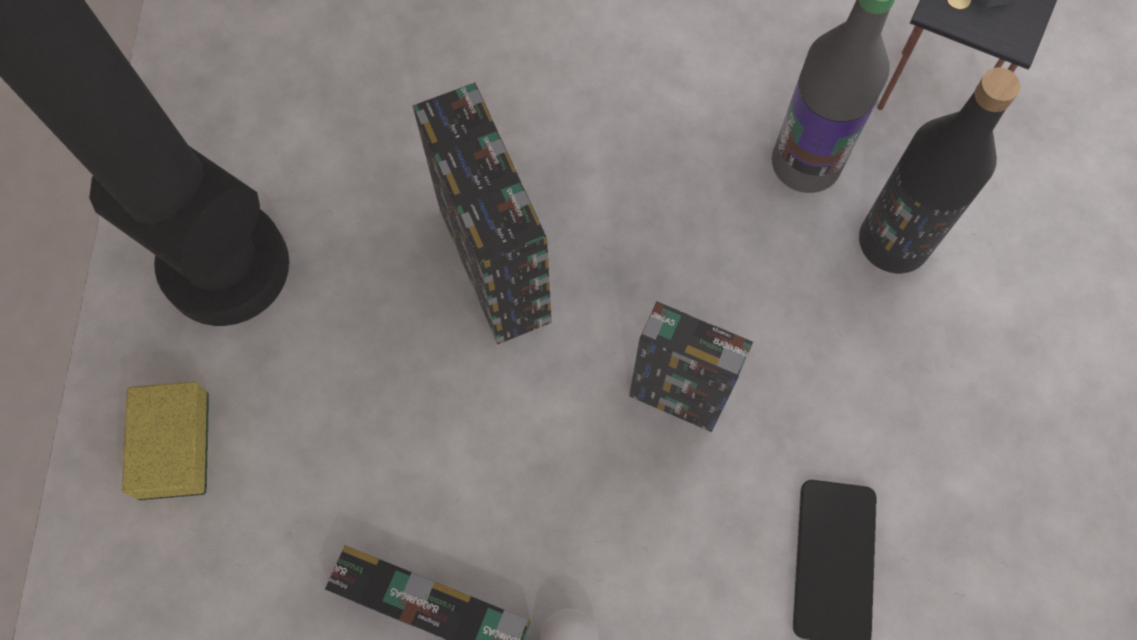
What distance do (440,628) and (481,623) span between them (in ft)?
0.122

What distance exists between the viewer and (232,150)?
3.889 feet

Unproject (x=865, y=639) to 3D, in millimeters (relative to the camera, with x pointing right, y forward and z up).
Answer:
(271, 1004, -291)

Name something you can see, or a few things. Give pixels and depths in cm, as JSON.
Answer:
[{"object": "phone", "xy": [835, 562], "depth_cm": 102.8}]

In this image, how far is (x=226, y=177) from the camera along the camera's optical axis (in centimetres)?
96.7

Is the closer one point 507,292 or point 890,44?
point 507,292

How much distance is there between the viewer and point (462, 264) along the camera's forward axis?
1.140 metres

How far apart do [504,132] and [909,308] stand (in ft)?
1.524

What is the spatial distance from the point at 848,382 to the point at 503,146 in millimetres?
423

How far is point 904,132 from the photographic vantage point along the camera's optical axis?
119.0cm

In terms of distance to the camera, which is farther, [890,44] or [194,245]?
[890,44]

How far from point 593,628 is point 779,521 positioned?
0.683ft

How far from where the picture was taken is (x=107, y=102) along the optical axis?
0.781 metres

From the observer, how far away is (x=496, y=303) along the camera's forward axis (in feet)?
3.301

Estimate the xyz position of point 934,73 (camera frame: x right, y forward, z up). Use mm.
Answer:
(404, 1215, 272)

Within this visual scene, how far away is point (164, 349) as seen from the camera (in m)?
1.109

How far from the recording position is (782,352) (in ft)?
3.629
